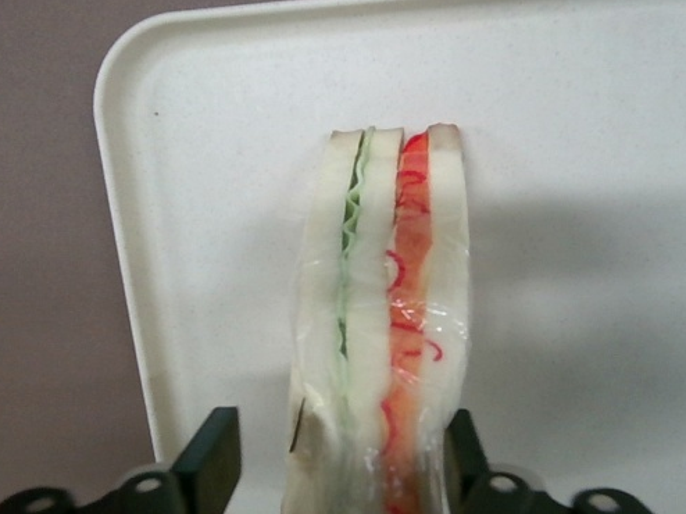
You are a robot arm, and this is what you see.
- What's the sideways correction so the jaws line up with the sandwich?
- Right 1.1 cm.
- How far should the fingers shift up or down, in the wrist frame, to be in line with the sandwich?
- Up 2.7 cm.
